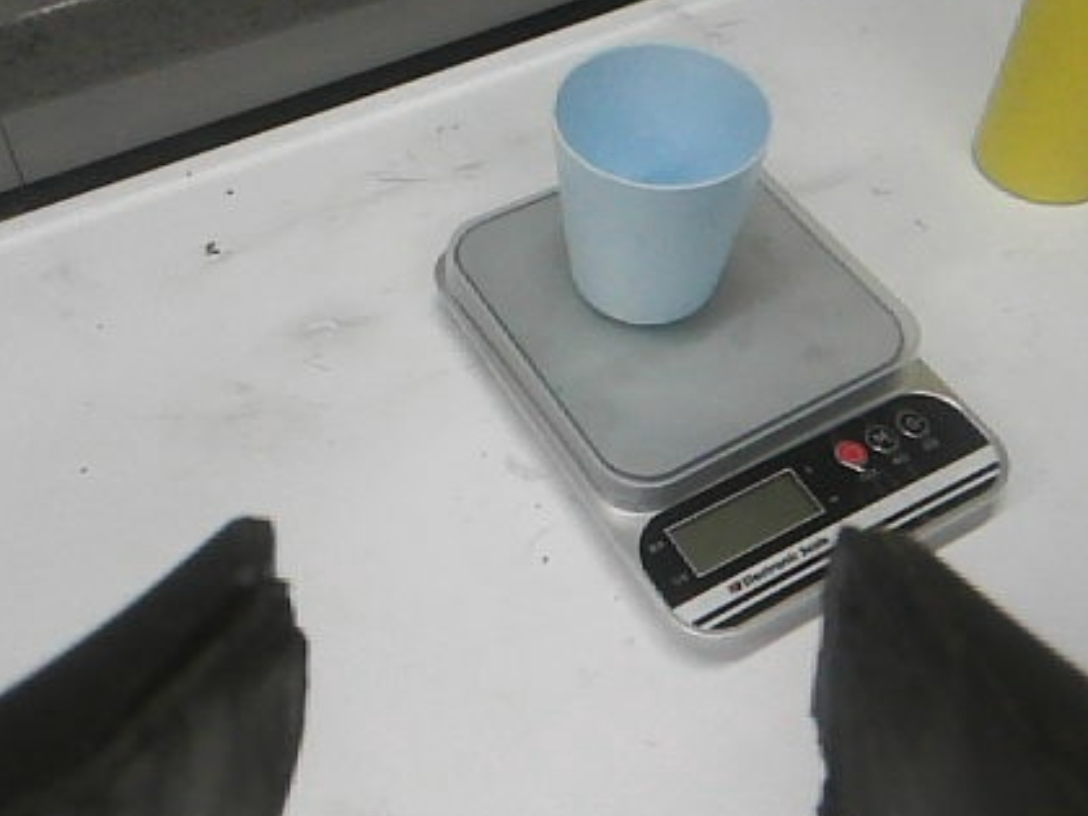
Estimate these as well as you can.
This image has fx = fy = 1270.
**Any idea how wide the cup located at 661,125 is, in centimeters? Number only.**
6.5

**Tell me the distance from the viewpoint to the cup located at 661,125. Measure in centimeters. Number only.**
46.1

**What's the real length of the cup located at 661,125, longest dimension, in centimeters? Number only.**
9.9

